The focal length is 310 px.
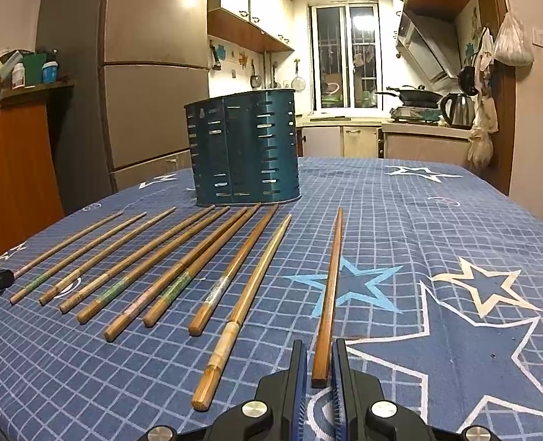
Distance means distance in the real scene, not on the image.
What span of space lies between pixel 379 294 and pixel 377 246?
71 millimetres

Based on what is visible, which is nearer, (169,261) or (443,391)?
(443,391)

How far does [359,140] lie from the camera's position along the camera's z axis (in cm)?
280.0

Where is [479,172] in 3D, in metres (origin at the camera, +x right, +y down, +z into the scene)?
(0.974, -0.269, 1.234)

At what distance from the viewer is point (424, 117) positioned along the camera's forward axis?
179.2 cm

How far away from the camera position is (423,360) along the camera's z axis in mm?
112

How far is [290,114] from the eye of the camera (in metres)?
0.357

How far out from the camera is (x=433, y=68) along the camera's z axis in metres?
1.957

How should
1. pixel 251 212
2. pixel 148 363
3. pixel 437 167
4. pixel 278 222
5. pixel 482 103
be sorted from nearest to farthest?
1. pixel 148 363
2. pixel 278 222
3. pixel 251 212
4. pixel 437 167
5. pixel 482 103

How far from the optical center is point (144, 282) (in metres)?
0.217

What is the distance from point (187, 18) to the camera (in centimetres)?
104.0

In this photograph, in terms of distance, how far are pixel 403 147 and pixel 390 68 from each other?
2102mm

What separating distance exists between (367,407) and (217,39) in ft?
9.436

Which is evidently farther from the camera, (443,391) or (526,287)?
(526,287)

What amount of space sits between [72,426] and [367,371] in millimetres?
134

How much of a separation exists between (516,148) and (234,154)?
1243mm

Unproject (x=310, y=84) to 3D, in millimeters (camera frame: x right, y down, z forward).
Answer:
(391, -1552, 3247)

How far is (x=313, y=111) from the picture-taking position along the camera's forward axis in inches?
132.41

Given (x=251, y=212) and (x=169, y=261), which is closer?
(x=169, y=261)

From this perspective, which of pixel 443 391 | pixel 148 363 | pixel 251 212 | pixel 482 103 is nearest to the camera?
pixel 443 391

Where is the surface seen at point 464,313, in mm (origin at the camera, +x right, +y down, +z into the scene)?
(102, 47, 136)

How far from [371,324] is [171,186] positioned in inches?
21.53

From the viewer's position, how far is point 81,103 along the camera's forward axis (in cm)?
85.5
